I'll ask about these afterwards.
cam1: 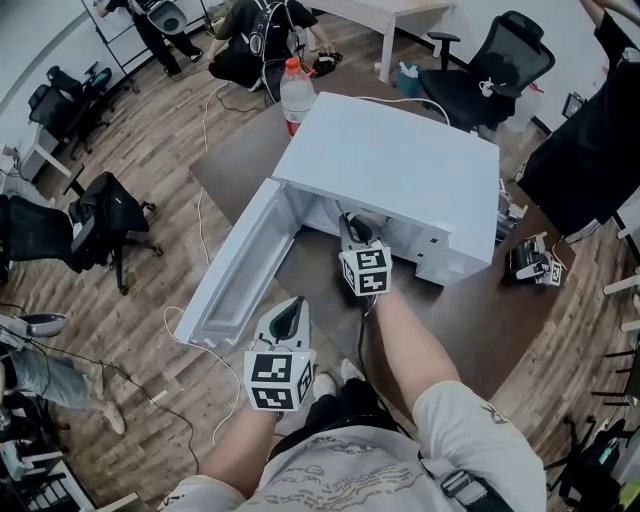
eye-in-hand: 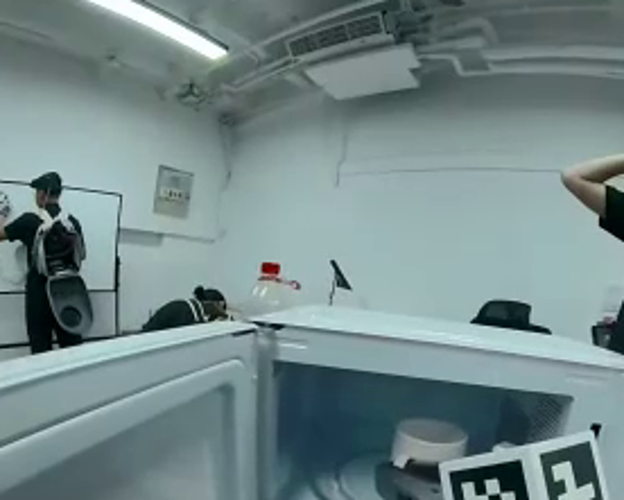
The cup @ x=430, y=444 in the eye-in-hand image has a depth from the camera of 1 foot.
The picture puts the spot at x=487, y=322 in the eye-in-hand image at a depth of 6 feet.
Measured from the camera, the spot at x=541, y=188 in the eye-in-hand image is 8 feet away.
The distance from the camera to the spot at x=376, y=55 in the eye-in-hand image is 9 feet.
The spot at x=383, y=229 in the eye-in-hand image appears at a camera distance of 10 feet.
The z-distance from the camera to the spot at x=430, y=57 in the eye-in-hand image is 8 feet.
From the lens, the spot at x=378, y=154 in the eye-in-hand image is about 11 feet away.
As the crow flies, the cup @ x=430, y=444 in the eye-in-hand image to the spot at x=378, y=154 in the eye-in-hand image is 11 feet.
